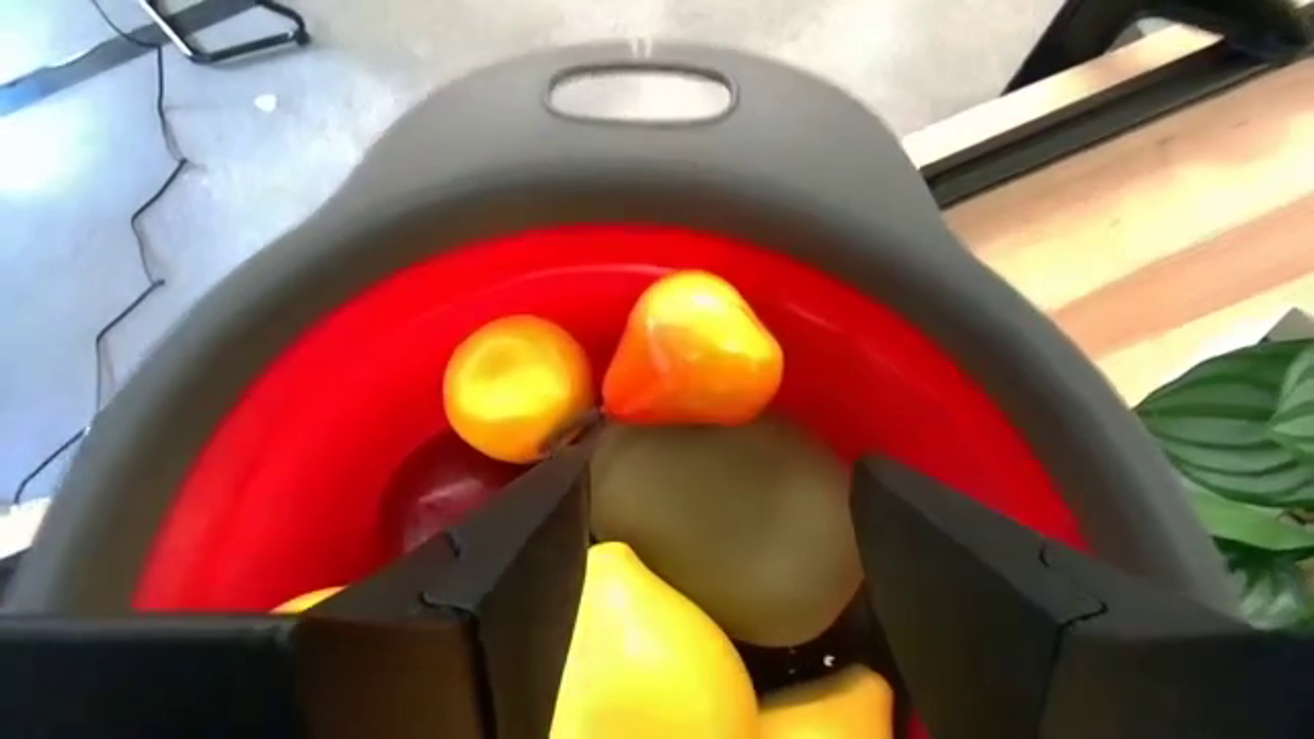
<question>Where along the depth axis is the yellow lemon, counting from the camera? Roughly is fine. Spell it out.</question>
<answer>Twelve centimetres</answer>
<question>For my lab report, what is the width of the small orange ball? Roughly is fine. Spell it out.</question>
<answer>Three centimetres</answer>
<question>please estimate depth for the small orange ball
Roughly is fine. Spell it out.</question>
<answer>Thirteen centimetres</answer>
